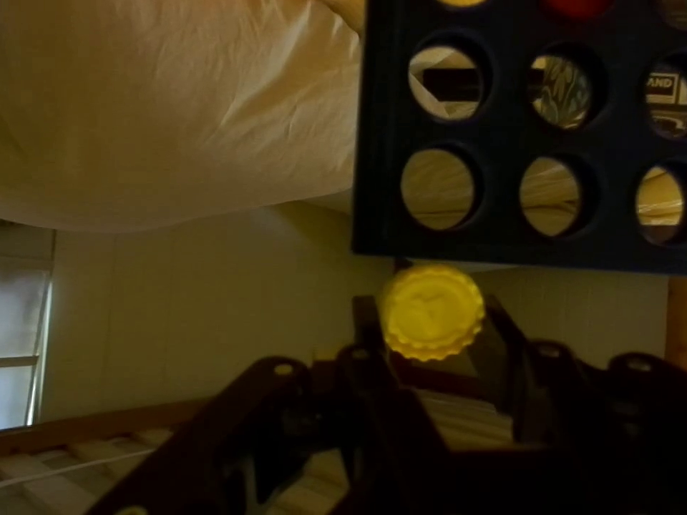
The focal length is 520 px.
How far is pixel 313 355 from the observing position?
5.736 ft

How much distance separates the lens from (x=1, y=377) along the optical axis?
1.066 meters

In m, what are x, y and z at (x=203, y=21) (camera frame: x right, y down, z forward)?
(-0.100, -0.168, 0.373)

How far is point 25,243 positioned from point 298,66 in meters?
0.914

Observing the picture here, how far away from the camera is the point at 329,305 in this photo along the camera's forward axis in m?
1.813

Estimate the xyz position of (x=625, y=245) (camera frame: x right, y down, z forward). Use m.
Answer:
(0.082, -0.003, 0.155)

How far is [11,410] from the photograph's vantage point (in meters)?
1.080

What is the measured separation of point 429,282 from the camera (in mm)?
150

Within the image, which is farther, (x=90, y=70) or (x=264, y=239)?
(x=264, y=239)

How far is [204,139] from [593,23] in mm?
325

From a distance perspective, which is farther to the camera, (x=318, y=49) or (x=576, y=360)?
(x=318, y=49)

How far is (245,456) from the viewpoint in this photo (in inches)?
3.80

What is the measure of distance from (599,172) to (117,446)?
1182mm

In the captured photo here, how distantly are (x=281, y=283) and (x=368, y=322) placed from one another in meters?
1.513

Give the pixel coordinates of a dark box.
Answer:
[663,85]

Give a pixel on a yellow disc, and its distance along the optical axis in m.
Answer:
(432,312), 0.151 m

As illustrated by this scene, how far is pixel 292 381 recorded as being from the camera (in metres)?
0.114

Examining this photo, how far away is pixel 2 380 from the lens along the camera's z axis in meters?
1.066
